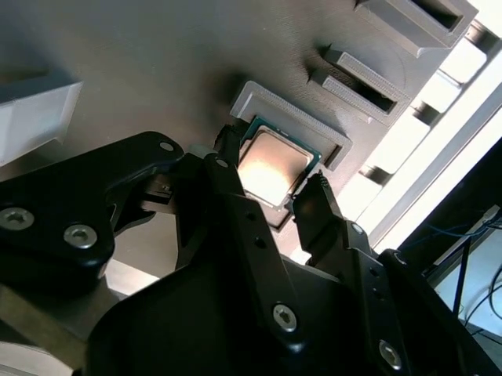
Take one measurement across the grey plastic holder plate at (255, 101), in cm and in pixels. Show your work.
Actual size: about 5.7 cm
Edges: (238, 96), (345, 155)
Apparent size = sqrt((345 - 238)^2 + (155 - 96)^2) = 122 px
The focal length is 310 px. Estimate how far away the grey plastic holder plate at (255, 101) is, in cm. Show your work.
Depth = focal length * actual size / apparent size = 310 * 5.7 / 122 = 14.5 cm
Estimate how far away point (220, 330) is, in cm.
6.3
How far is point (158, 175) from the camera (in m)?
0.10
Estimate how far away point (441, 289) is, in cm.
113.6
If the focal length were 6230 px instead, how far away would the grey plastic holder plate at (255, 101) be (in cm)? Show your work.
Depth = focal length * actual size / apparent size = 6230 * 5.7 / 122 = 291.1 cm
